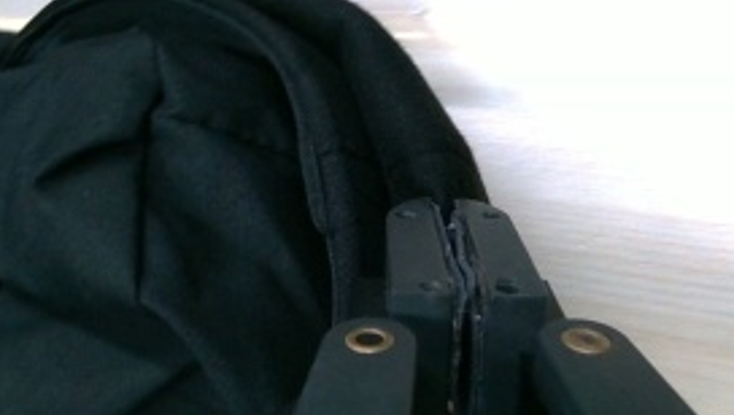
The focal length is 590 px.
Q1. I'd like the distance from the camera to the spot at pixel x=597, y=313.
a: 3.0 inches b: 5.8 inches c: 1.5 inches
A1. b

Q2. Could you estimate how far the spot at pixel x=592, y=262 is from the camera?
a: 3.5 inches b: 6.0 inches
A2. b

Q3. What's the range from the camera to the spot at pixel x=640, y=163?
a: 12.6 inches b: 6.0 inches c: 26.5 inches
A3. b

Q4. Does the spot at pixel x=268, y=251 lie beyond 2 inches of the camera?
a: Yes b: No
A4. a

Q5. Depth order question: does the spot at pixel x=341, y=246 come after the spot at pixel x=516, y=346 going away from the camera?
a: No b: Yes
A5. b

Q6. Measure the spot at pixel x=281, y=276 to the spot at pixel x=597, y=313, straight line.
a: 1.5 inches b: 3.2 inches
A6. b

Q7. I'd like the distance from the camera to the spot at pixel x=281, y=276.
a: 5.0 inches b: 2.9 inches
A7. a

